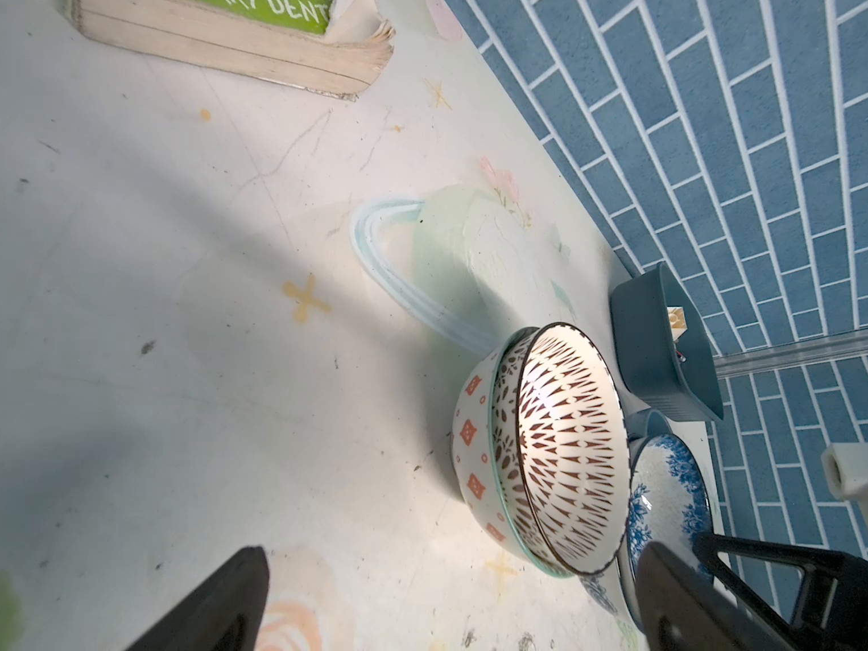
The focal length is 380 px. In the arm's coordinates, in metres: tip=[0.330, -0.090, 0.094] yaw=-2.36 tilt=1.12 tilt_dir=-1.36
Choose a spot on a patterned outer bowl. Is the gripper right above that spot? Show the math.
Patterned outer bowl: pixel (471, 441)
Spot straight below the gripper: (286, 534)
Gap right in the picture ≈ 0.059 m
Gap up in the picture ≈ 0.034 m
Picture right, in the arm's axes = (cos(yaw), sin(yaw)) = (cos(-2.36), sin(-2.36)) = (-0.710, -0.704)
Picture up, in the arm's axes = (-sin(yaw), cos(yaw)) = (0.704, -0.710)
Move = gap right × picture right + gap up × picture up = 0.059 × (-0.710, -0.704) + 0.034 × (0.704, -0.710) = (-0.018, -0.066) m
Target = tip + move = (0.330, -0.090) + (-0.018, -0.066) = (0.312, -0.156) m
Length of the move = √((-0.018)² + (-0.066)²) = 0.068 m
Lined up (within 0.02 m)? 0.068 ≥ 0.02, so no
